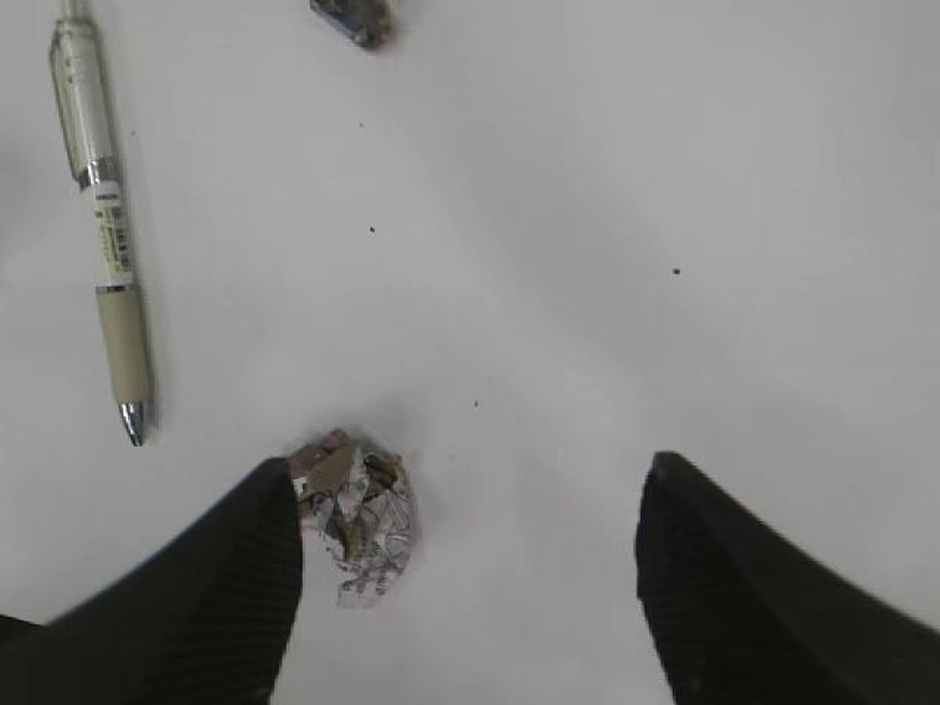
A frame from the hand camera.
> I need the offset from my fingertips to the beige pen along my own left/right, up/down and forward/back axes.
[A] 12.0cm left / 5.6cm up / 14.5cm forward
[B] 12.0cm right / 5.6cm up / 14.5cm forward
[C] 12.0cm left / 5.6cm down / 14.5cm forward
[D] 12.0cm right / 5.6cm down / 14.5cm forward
A
